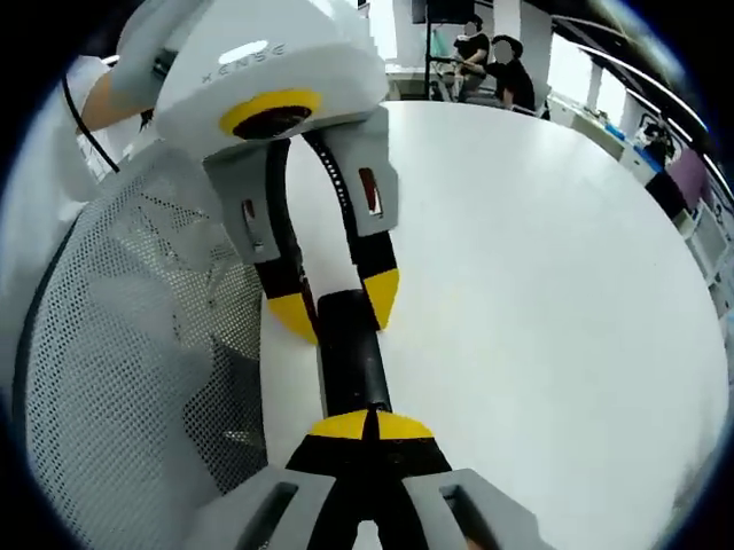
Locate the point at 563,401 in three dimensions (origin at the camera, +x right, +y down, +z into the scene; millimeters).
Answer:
(147, 82, 124)

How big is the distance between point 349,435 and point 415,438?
25 mm

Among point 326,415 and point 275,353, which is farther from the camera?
point 275,353

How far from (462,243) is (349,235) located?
130mm

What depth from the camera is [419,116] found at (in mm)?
435

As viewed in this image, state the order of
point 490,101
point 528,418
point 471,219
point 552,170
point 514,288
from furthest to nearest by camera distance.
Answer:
point 490,101 → point 552,170 → point 471,219 → point 514,288 → point 528,418

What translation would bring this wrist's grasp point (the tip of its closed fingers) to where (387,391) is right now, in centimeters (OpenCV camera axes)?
(0.0, 0.5, 1.0)

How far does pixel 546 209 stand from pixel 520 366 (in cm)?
22.2

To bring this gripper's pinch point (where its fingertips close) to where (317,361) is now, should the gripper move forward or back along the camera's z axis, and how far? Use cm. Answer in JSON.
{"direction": "forward", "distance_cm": 3.2}

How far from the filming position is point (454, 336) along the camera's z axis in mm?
164

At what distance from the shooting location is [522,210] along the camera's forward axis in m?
0.235

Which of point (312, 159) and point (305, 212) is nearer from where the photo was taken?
point (305, 212)

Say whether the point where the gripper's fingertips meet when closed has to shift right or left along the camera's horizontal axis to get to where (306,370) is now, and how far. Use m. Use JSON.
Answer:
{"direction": "left", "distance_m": 0.054}

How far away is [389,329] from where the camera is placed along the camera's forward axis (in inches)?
6.70

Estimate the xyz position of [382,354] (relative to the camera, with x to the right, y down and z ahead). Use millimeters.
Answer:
(9, 42, 161)

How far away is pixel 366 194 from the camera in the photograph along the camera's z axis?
4.41 inches

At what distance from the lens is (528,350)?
0.151m

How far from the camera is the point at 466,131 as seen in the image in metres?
0.379

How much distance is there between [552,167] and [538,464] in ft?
1.512

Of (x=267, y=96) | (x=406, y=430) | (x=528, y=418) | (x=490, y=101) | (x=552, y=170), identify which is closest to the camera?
(x=267, y=96)

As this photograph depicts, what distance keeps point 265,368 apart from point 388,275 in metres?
0.109

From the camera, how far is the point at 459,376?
148mm

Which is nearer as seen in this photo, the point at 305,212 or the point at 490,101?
the point at 305,212

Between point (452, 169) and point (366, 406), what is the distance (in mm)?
306

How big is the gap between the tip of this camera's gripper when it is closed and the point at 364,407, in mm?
18

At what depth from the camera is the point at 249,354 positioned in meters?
0.173

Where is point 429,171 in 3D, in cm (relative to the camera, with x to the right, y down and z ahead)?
(8.0, -16.0, 28.3)
